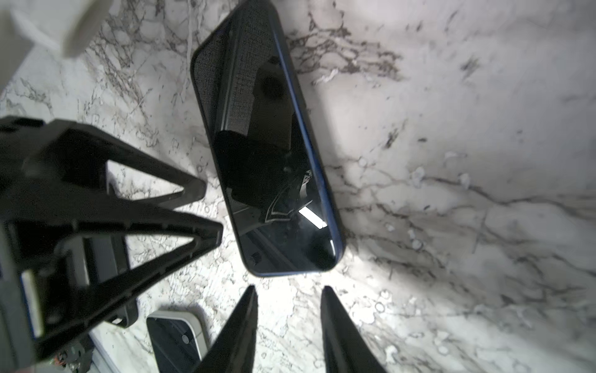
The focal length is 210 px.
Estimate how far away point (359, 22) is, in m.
0.108
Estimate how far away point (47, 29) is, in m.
0.073
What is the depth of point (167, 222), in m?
0.098
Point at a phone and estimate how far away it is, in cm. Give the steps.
Position in the image: (284, 216)
Edge pixels: (225, 18), (301, 272)
Apparent size = √((301 − 225)² + (272 − 18)²) = 265 px
Actual size ≈ 14.9 cm
Distance = focal length × actual size ÷ apparent size = 210 × 14.9 ÷ 265 = 11.8 cm
